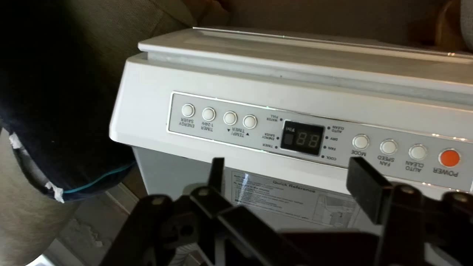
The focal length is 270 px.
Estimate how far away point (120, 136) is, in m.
0.342
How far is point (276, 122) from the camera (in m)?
0.290
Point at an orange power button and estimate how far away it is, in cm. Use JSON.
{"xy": [449, 157], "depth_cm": 25.4}
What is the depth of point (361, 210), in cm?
31.2
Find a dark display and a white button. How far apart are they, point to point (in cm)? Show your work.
Dark display: pixel (303, 135), depth ≈ 28.5 cm
White button: pixel (250, 119), depth ≈ 29.7 cm
Difference across the image ≈ 5.8 cm
Depth difference = 29.7 − 28.5 = 1.2 cm
Distance = √(difference across the image² + depth difference²) = √(5.8² + 1.2²) = 5.9 cm
